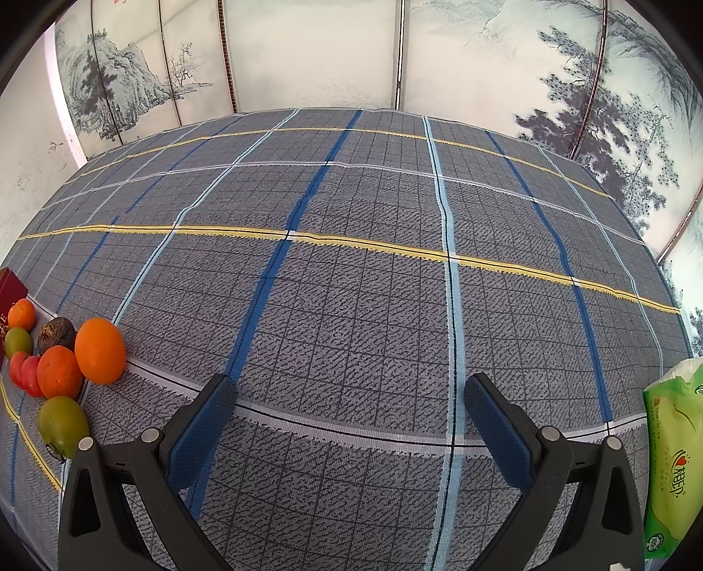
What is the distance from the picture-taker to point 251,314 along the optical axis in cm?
13.2

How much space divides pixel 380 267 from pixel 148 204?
0.799ft

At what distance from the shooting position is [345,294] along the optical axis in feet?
0.458

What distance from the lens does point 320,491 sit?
84 millimetres

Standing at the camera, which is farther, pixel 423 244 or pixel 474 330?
pixel 423 244

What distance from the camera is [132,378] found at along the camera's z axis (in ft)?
0.352

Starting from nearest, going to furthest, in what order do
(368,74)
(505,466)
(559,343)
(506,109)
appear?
(505,466), (559,343), (506,109), (368,74)

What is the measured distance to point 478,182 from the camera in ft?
0.712

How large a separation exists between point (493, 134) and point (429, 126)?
11.6 centimetres

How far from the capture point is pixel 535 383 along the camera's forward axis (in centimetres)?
10.7

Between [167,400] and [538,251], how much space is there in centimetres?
25.2

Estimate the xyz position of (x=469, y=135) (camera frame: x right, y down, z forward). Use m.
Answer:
(0.169, -0.232, 0.306)

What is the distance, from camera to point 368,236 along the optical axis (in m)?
0.166

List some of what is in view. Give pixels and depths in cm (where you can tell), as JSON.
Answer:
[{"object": "green fruit", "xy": [63, 425]}, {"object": "green tissue pack", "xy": [672, 457]}, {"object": "grey-blue plaid cloth", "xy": [352, 272], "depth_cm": 14.8}, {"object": "dark fruit", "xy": [56, 334]}]

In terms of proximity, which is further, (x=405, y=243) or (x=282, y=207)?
(x=282, y=207)

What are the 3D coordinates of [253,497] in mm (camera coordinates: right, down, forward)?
(-39, 79, 81)

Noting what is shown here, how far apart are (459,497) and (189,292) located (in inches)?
6.85

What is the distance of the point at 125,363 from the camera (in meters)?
0.105
